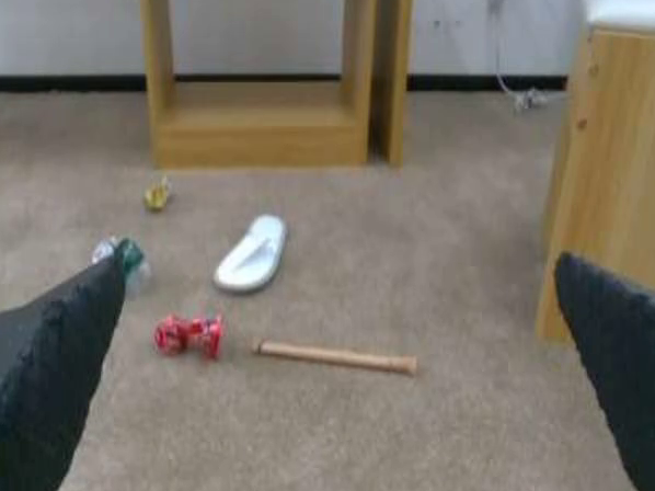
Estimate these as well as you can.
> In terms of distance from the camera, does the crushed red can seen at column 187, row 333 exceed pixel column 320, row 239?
Nope.
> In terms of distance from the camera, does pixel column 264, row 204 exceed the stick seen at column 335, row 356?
Yep.
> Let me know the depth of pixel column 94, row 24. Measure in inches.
~73.9 in.
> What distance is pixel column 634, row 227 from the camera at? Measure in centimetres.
~82.5 cm.
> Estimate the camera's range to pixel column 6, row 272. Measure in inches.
~39.3 in.
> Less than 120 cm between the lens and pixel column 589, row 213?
Yep.
